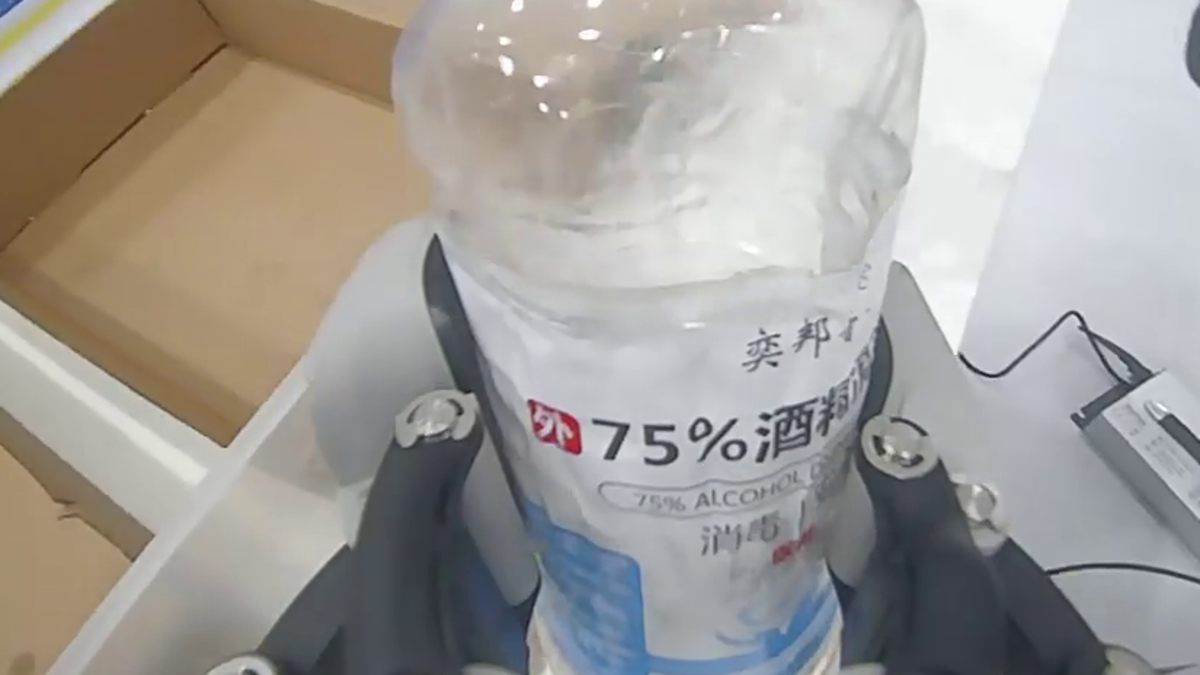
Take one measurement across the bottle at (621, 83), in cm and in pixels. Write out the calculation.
Real size ≈ 6.0 cm
Edges: (397, 55), (914, 120)
Apparent size = √((914 − 397)² + (120 − 55)²) = 521 px
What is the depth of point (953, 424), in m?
0.100
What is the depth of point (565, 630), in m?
0.116
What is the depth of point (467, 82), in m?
0.073
